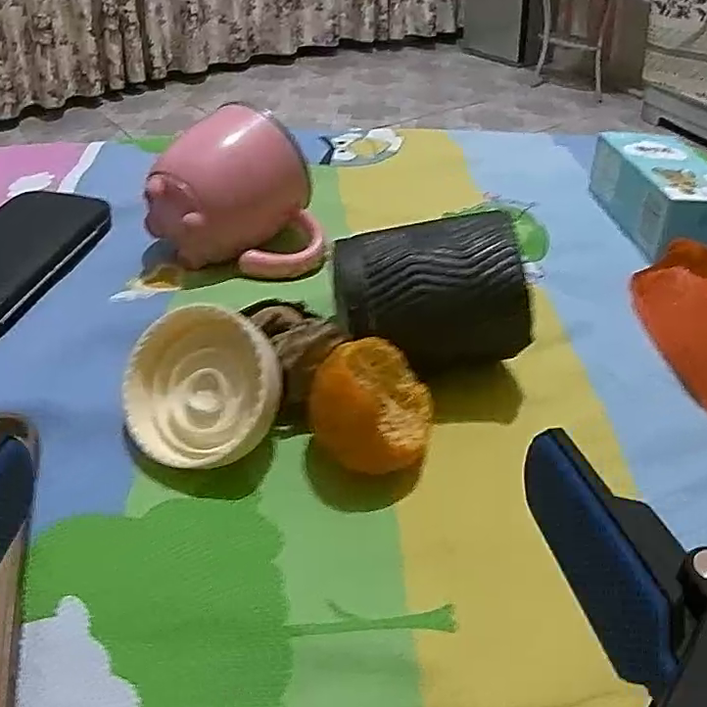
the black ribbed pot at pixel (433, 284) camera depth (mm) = 219
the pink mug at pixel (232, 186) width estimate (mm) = 92
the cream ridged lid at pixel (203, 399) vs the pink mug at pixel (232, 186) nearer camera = cream ridged lid
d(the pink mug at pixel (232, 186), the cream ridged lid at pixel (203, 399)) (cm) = 12.1
